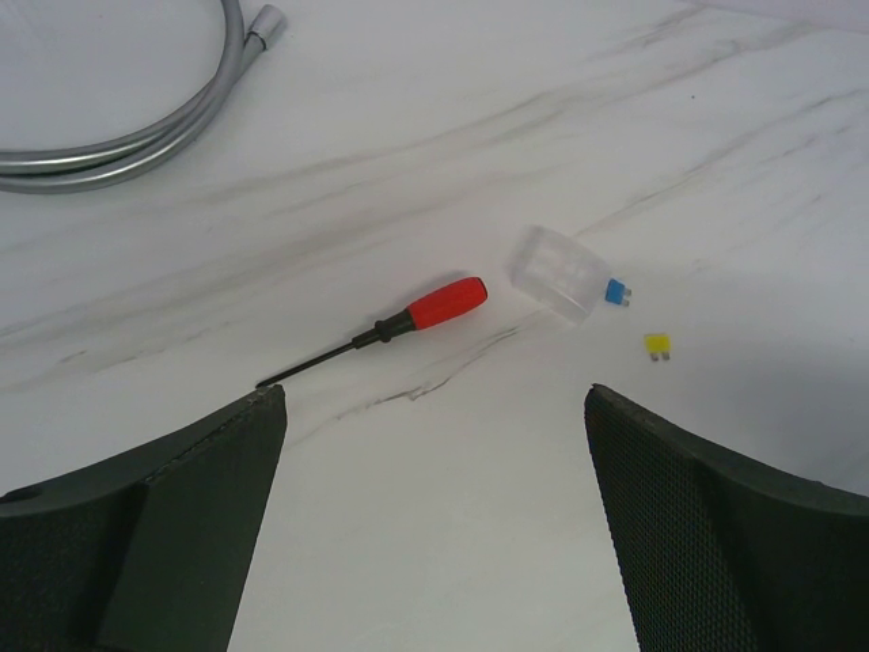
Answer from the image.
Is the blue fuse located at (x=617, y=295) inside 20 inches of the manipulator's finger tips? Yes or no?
yes
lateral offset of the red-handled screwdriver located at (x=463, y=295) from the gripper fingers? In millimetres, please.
Should be 26 millimetres to the right.
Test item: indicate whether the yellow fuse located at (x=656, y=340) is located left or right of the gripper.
Pretty sure it's right.
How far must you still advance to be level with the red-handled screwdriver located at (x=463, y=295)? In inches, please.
6.7 inches ahead.
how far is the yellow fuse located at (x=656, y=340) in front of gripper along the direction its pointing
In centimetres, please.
Roughly 16.9 centimetres ahead of the tips.
